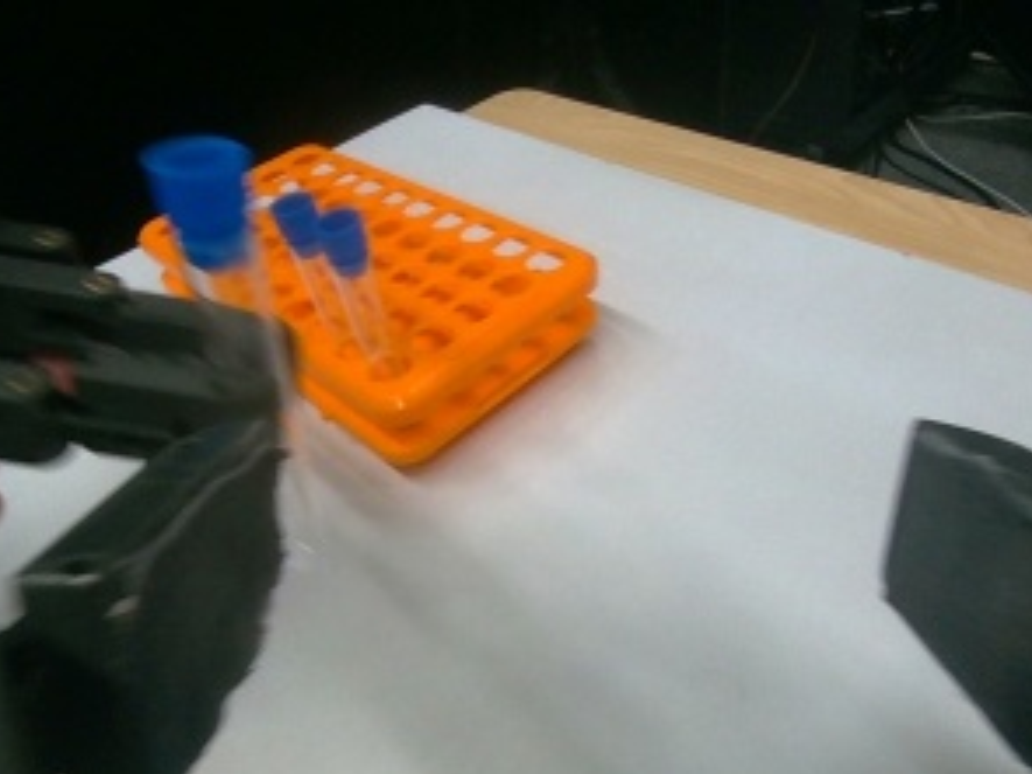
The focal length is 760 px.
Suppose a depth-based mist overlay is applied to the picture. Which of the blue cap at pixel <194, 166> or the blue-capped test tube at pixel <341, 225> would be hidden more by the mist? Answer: the blue-capped test tube
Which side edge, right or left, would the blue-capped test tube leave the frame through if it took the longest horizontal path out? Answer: right
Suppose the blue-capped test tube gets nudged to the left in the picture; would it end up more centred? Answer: no
